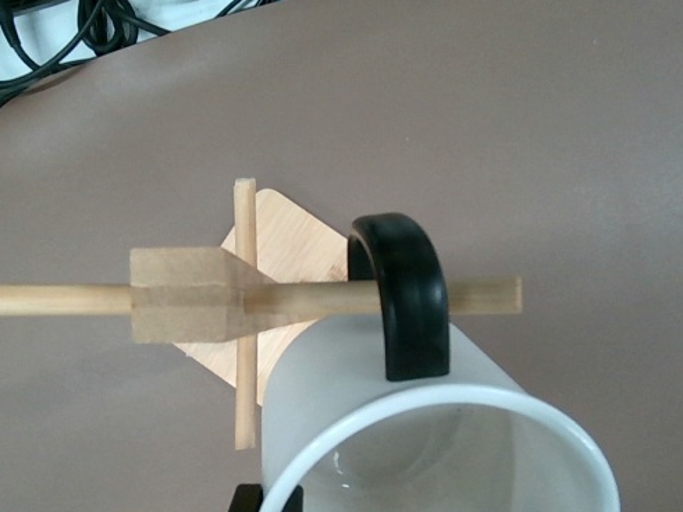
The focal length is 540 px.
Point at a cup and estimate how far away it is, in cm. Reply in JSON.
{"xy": [455, 472], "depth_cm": 21.3}
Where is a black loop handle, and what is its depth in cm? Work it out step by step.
Pixel: (390, 249)
Edges: (376, 216), (429, 376)
Span in pixels = sqrt((429 - 376)**2 + (376 - 216)**2) = 169 px
True span ~ 4.5 cm
Distance = focal length * true span / span in pixels = 540 * 4.5 / 169 = 14.4 cm
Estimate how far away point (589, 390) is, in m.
0.465
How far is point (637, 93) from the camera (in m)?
0.455
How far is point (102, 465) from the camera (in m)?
0.492
